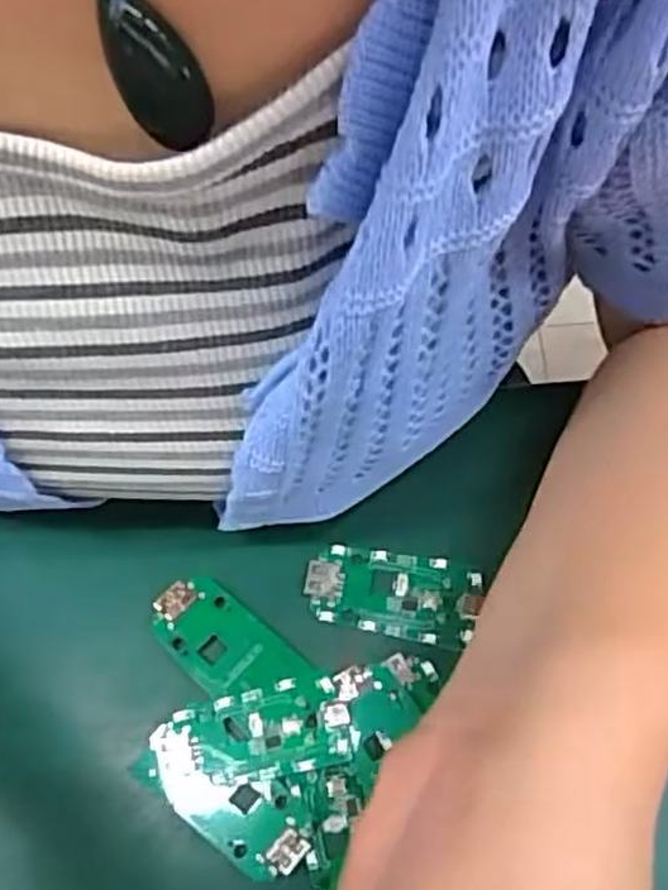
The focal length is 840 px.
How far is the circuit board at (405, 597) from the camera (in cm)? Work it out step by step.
Opposite edges: (303, 575), (480, 610)
Physical size ≈ 6.5 cm
Size in pixels = sqrt((480 - 303)^2 + (610 - 575)^2) = 180 px
Depth = focal length * physical size / size in pixels = 840 * 6.5 / 180 = 30.3 cm
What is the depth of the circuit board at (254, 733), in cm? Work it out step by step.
Opposite edges: (149, 746), (337, 697)
Physical size ≈ 6.6 cm
Size in pixels = sqrt((337 - 149)^2 + (746 - 697)^2) = 194 px
Depth = focal length * physical size / size in pixels = 840 * 6.6 / 194 = 28.6 cm
